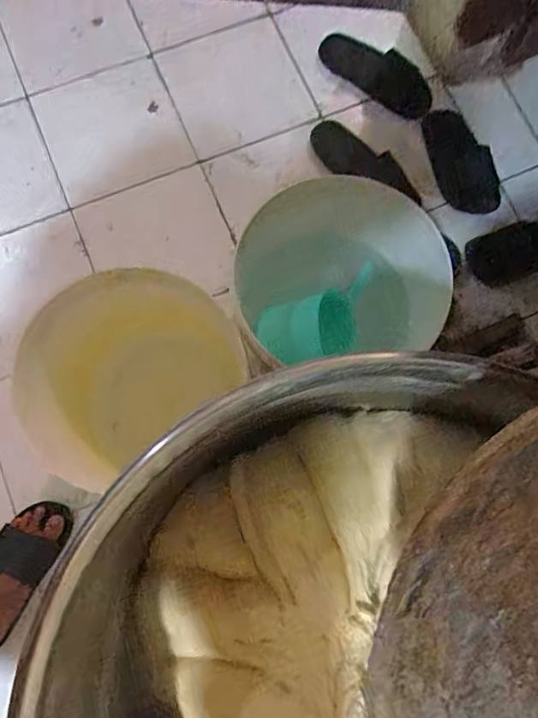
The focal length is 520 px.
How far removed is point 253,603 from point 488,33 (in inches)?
44.65

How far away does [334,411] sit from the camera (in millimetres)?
579

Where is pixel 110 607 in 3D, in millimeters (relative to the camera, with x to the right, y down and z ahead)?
(-155, 243, 511)

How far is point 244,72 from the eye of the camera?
125.7cm

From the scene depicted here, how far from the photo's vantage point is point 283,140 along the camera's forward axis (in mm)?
1132

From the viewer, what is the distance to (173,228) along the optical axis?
108.8cm

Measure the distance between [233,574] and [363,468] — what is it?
0.517 feet

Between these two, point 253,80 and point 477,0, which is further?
point 253,80

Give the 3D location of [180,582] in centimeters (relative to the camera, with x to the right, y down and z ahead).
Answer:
(-8.9, 22.3, 52.2)

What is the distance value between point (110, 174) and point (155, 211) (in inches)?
6.29

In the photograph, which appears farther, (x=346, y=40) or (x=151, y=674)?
(x=346, y=40)

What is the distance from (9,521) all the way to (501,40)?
1.36 metres

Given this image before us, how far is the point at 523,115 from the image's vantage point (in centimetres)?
110.0

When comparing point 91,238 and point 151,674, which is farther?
point 91,238

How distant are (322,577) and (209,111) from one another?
3.955 feet

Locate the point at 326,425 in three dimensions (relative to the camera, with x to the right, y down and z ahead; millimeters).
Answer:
(63, 72, 566)

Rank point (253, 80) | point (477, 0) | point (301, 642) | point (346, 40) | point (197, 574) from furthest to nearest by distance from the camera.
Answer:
point (253, 80) → point (346, 40) → point (477, 0) → point (197, 574) → point (301, 642)

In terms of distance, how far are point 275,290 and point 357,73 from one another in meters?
0.57

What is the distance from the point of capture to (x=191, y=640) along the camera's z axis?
1.648 feet

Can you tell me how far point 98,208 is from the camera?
3.708 ft

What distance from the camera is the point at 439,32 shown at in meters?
1.04

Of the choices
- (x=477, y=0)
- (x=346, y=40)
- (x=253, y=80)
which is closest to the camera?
(x=477, y=0)

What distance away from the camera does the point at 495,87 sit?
1092mm
